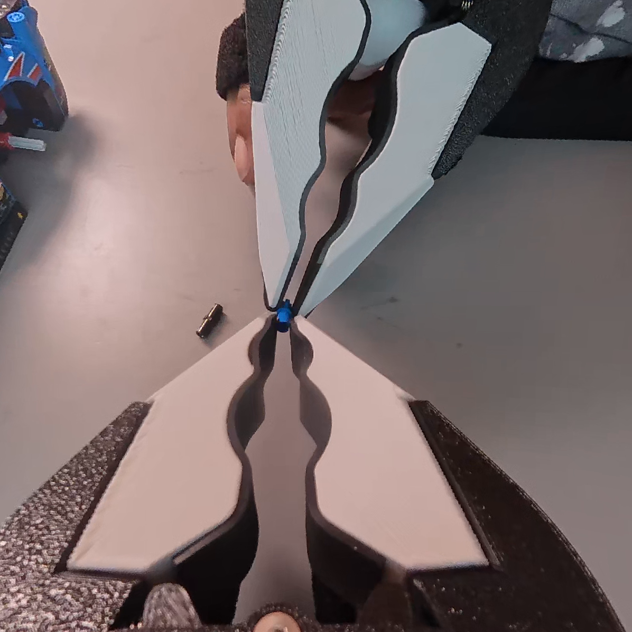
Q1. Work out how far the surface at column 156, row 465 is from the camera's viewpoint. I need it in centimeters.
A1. about 8 cm

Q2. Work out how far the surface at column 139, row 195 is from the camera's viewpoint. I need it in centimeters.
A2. about 22 cm

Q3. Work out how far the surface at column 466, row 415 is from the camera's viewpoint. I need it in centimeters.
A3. about 18 cm

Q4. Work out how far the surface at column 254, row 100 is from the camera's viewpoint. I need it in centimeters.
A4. about 14 cm

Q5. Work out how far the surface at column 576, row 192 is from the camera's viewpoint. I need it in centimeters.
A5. about 25 cm

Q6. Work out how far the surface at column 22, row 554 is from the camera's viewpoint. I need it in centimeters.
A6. about 6 cm

